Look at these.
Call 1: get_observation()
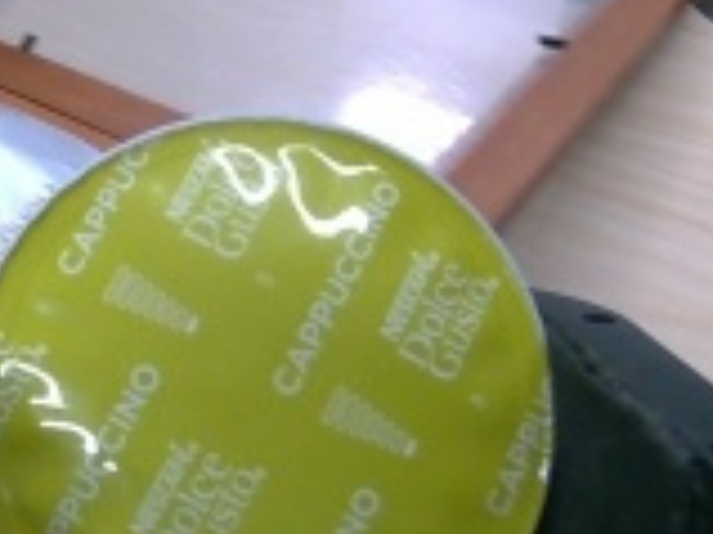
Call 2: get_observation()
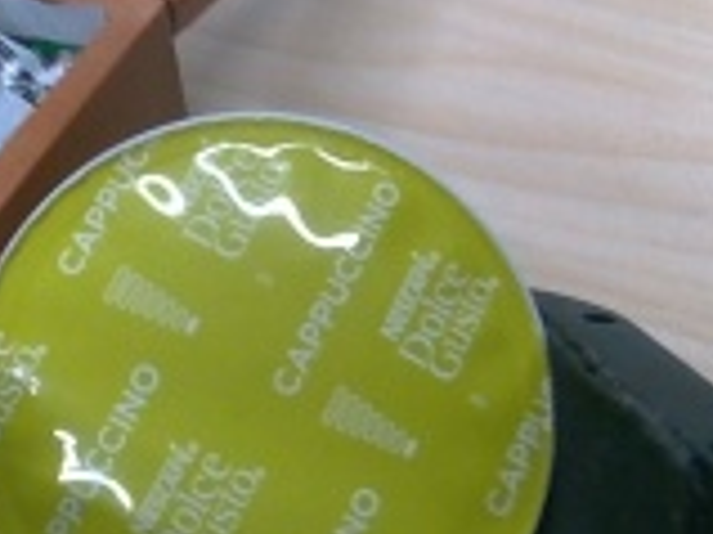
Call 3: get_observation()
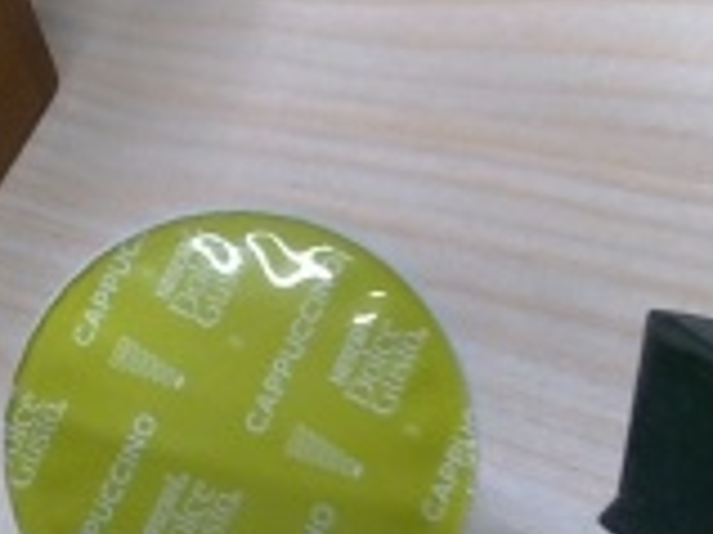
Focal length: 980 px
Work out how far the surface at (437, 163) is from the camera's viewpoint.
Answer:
17.0 cm
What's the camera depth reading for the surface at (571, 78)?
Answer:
17.9 cm
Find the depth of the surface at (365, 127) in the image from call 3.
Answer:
17.4 cm
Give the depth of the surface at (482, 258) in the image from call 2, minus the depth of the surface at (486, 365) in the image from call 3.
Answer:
-6.1 cm
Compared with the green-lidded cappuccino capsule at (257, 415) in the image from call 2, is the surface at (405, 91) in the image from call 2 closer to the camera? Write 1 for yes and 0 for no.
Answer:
0
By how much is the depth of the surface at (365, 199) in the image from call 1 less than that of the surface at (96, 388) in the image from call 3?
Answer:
2.1 cm
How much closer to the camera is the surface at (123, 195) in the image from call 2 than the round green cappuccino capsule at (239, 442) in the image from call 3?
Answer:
2.3 cm
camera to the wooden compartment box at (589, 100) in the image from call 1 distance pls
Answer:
27.0 cm
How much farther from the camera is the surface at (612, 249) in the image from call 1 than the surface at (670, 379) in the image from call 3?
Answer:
18.6 cm
